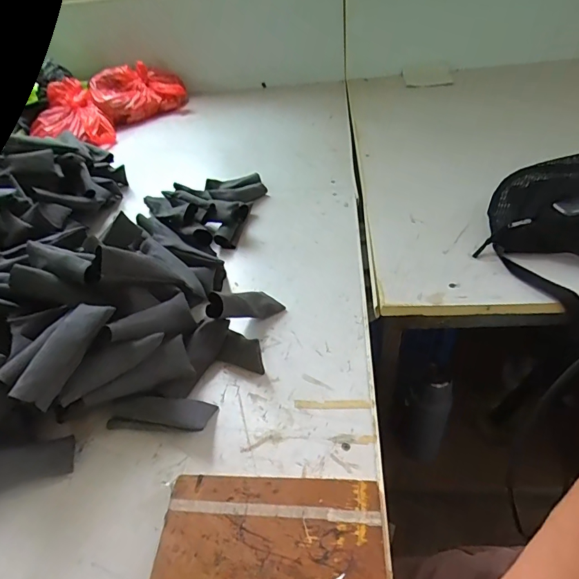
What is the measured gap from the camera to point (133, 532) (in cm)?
36.2

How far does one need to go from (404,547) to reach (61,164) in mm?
1081

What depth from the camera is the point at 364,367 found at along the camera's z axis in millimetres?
461

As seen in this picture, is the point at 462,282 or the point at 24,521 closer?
the point at 24,521

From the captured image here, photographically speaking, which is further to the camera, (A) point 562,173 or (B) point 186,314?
(A) point 562,173

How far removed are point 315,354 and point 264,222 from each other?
10.86 inches

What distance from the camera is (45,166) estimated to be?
66.7cm

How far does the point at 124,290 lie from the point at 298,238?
0.28 meters

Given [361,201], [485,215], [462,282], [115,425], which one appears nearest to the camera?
[115,425]

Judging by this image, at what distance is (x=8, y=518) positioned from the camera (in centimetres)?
37.7

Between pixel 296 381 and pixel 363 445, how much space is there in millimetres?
97

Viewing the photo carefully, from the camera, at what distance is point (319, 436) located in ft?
1.34

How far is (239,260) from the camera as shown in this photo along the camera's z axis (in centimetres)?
61.6

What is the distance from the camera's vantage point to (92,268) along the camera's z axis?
1.410 feet

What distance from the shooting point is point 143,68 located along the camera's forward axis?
108.6 cm

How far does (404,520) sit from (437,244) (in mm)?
735

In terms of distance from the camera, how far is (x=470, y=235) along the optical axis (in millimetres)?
600

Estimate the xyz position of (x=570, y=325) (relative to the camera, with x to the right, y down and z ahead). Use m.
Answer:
(0.365, 0.046, 0.552)

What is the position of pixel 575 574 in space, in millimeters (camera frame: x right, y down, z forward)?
(153, 152, 227)

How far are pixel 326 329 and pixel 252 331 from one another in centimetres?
8.9

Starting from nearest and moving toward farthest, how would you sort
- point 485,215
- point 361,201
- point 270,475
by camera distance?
point 270,475
point 485,215
point 361,201

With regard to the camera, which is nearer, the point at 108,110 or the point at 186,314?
the point at 186,314

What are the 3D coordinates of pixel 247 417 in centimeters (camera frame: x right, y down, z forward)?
(-4.2, 13.0, 43.0)
